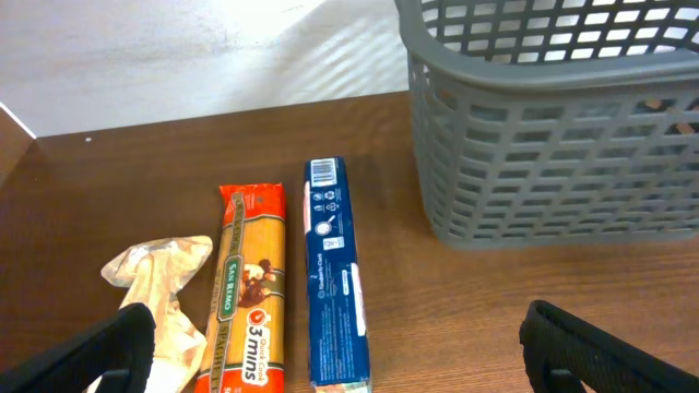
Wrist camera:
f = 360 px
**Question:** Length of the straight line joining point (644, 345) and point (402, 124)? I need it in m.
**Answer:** 0.419

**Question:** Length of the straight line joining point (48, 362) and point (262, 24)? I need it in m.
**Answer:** 0.564

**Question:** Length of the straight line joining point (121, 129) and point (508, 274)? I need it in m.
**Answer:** 0.682

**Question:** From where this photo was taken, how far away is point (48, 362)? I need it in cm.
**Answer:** 6.0

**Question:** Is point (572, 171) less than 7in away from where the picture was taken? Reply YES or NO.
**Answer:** NO.

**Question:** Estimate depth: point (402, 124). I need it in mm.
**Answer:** 595

